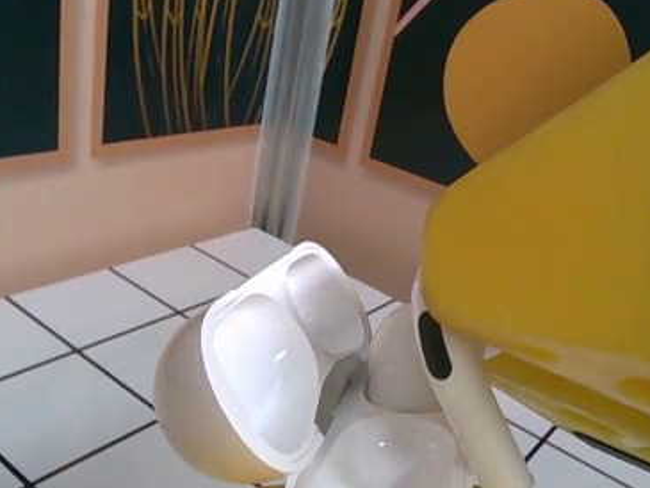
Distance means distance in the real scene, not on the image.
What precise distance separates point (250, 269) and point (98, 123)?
197mm

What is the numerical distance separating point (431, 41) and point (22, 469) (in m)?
0.515

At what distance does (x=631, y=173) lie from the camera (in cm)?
6.3

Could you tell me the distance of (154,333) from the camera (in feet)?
1.869

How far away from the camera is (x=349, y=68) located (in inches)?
29.63

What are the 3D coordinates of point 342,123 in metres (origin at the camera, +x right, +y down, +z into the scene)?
(0.020, -0.130, 0.773)

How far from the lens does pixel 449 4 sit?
67.3cm

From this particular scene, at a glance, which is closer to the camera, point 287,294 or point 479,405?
point 479,405

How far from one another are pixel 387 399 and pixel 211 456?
0.105 ft

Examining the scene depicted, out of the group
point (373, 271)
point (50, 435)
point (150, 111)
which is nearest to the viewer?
point (50, 435)

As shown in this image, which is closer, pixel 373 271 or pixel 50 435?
pixel 50 435

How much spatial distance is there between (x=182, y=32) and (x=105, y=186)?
15.6 centimetres

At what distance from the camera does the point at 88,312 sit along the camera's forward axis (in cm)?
58.3

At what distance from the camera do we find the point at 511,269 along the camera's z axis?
7.2 cm

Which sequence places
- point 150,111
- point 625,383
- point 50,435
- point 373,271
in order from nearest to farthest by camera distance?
1. point 625,383
2. point 50,435
3. point 150,111
4. point 373,271

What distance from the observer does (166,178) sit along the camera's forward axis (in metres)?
0.704

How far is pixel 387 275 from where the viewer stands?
77.5cm

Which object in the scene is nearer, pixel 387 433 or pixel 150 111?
pixel 387 433

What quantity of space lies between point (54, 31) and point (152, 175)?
0.559ft

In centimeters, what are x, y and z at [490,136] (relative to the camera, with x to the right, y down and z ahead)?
(15.9, -10.3, 67.6)

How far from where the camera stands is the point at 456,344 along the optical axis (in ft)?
0.264

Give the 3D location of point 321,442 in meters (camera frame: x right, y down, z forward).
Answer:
(0.000, 0.025, 0.086)

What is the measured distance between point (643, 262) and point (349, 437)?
1.74 inches
